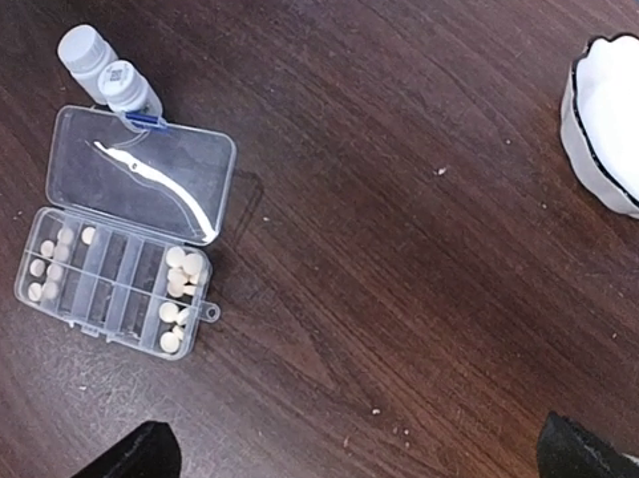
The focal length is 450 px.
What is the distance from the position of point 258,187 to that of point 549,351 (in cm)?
20.7

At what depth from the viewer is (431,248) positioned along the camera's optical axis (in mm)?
264

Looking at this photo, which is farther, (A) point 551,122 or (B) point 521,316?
(A) point 551,122

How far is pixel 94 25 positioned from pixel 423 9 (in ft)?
0.876

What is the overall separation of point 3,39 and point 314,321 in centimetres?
37.6

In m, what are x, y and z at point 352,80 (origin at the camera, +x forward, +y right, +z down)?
(0.292, 0.022, -0.107)

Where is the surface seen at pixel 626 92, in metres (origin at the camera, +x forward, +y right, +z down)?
(0.270, 0.229, -0.108)

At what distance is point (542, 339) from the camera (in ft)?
0.816

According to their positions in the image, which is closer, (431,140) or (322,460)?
(322,460)

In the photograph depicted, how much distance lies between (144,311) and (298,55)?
19.9 cm

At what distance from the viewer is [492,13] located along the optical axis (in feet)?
0.995

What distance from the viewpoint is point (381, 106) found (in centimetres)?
28.6

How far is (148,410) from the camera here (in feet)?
0.813

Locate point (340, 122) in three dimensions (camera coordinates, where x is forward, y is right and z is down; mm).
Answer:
(285, 13, -75)

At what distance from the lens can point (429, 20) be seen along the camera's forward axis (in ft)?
0.992

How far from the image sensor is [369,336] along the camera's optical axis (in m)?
0.254

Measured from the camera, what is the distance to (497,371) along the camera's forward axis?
246 mm

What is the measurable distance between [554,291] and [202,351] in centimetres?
21.8

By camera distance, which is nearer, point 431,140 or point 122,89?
point 122,89

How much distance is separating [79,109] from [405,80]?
0.757 ft

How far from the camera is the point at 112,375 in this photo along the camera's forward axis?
0.830 ft
